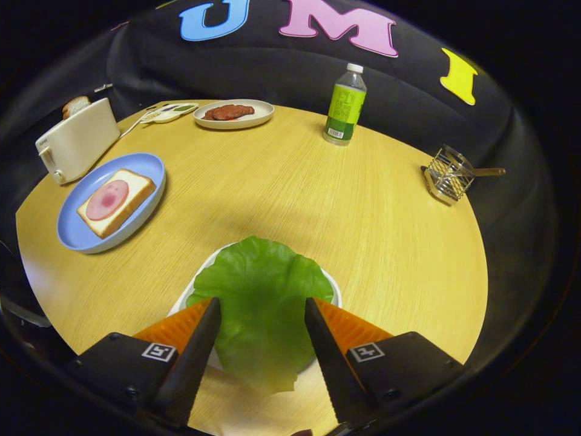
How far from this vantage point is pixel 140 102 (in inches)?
24.10

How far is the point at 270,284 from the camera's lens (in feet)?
0.50

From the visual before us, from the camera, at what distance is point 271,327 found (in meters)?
0.13

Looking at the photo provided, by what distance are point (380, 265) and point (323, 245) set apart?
0.08 meters

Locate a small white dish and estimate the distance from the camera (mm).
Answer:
(170,112), 433 mm

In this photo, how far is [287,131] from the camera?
40.1 cm

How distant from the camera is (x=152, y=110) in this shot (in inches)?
19.77

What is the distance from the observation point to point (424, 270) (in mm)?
212

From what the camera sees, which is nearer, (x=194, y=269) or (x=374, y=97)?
(x=194, y=269)

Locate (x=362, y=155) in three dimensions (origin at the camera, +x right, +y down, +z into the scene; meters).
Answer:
(0.151, -0.146, 0.372)

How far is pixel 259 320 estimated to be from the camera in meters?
0.13

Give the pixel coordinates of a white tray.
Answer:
(337, 294)

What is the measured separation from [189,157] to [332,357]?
1.215 feet

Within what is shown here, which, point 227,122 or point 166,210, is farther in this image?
point 227,122

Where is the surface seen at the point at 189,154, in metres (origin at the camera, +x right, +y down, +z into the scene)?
(-0.180, -0.137, 0.312)

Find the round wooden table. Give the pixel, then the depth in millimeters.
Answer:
(299, 194), 272 millimeters

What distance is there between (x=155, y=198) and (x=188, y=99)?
706 mm

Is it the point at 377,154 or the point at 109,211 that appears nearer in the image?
the point at 109,211

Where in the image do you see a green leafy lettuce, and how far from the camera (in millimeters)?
(262,284), 152 millimeters

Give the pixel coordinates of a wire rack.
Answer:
(448,174)

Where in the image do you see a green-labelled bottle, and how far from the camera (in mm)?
(345, 106), 311 mm

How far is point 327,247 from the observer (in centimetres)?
22.1

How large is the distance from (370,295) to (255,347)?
0.434ft
